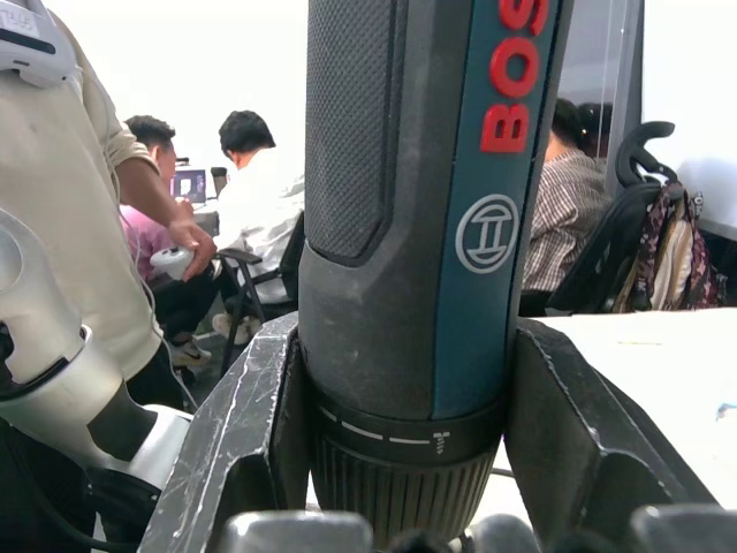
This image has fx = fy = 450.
Answer this for the image: pixel (9, 197) closer to the camera than pixel (477, 383)? Return JSON.

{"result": false}

Please report the distance between the lens and pixel (430, 504). Report lengths in mm. No need to be exact. Return JSON.

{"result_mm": 79}

Which of these is closer to the viewer: pixel (689, 280) or pixel (388, 245)? Return JSON.

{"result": "pixel (388, 245)"}

What's the depth of pixel (48, 370) in this frame, in mm? No need to be exact. Return JSON.

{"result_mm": 249}

How far away from the viewer does pixel (377, 376) sit, in mm? No need to be exact. Return JSON.

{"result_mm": 69}

